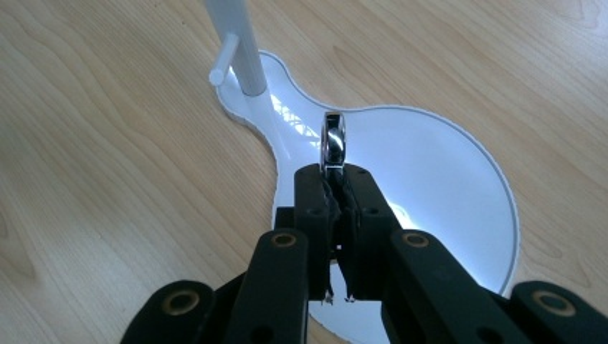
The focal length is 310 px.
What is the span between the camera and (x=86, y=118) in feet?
0.849

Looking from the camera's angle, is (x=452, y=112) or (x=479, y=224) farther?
(x=452, y=112)

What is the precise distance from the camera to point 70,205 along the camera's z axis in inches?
9.53

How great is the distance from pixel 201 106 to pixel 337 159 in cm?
18.5

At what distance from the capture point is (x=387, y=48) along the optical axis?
261 millimetres

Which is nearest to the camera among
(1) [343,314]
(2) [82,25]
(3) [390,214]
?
(3) [390,214]

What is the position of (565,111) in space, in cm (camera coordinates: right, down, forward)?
(20.8, -4.9, 24.4)

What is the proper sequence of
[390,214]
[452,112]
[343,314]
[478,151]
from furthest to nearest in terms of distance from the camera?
[452,112], [478,151], [343,314], [390,214]

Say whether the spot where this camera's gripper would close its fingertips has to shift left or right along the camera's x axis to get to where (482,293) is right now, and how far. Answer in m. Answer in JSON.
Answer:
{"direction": "right", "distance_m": 0.023}

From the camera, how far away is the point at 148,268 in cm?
22.8

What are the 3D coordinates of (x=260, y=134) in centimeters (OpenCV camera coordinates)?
(-3.3, -3.0, 24.0)

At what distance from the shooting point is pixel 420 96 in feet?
0.822

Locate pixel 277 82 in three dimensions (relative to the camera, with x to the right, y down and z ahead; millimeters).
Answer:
(-20, -71, 246)

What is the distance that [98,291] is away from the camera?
22.6 cm

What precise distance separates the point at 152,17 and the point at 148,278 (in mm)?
224

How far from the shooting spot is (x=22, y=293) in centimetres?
22.8

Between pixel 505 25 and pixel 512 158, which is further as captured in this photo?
pixel 505 25

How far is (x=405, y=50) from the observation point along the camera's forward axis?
0.260 metres

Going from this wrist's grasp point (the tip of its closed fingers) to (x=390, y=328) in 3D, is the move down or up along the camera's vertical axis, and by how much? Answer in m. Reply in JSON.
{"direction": "down", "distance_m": 0.029}

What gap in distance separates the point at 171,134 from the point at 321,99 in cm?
12.5

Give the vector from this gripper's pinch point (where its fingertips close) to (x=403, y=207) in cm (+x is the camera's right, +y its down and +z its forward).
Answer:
(6.2, 1.6, 10.8)

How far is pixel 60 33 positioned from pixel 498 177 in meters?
0.384

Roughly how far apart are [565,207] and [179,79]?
31.8cm

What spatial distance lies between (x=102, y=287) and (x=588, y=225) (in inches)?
14.07

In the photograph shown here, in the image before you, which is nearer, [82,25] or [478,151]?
[478,151]

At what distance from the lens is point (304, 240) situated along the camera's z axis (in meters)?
0.074

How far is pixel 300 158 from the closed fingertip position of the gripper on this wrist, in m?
0.119
